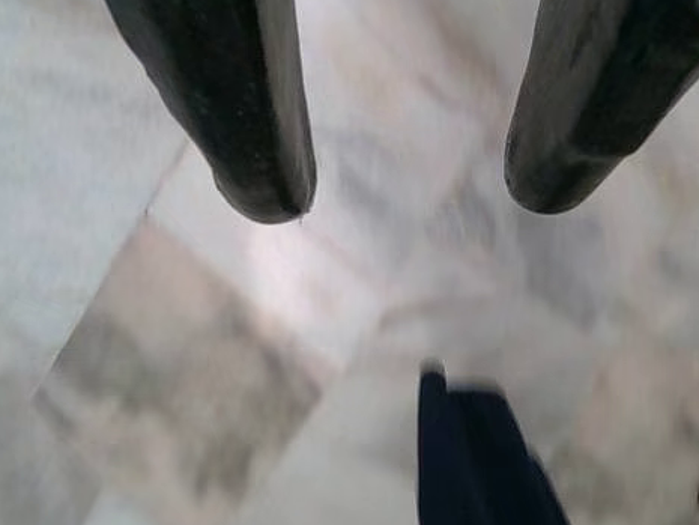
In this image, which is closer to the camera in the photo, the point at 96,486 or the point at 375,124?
the point at 375,124

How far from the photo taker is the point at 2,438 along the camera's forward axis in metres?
0.825

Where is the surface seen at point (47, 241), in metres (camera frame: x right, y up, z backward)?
(-0.348, 0.025, -0.717)

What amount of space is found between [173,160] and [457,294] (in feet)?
1.204

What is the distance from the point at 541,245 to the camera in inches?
27.80

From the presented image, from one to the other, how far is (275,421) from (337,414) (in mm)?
81

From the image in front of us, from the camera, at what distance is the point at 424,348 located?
0.756 meters

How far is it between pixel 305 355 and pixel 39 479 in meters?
0.412

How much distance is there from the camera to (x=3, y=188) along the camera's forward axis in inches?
27.52

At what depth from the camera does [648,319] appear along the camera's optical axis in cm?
74.9

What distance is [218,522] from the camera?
85.9cm

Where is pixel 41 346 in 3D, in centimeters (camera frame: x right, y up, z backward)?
(-37.6, -10.2, -76.5)

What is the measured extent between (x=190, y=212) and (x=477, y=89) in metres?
0.355

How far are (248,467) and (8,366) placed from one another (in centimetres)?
32.6

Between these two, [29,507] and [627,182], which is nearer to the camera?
[627,182]

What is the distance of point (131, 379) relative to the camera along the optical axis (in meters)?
0.777

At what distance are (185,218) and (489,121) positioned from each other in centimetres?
36.5

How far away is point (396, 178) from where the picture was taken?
68.0cm

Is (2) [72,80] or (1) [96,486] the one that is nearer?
(2) [72,80]

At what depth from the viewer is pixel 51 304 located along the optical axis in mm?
744

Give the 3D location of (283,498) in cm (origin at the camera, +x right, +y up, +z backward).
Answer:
(-8.9, -32.4, -84.1)
